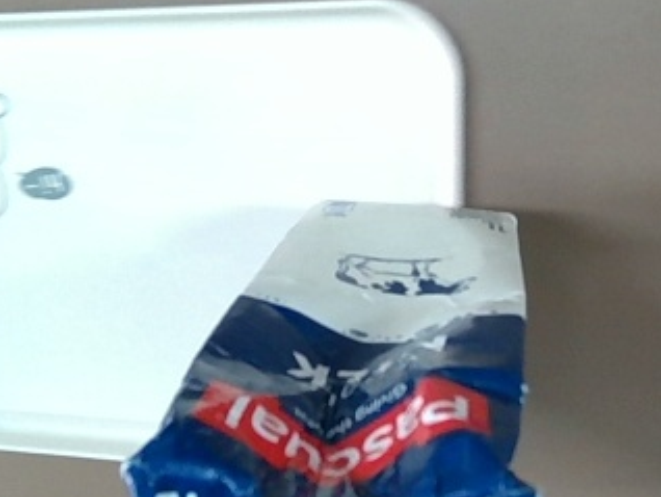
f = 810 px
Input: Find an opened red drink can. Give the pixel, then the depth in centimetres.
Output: I don't see the opened red drink can anywhere in the frame.
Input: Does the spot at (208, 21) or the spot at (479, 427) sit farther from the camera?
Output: The spot at (208, 21).
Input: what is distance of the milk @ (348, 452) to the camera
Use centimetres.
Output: Approximately 12.8 centimetres.
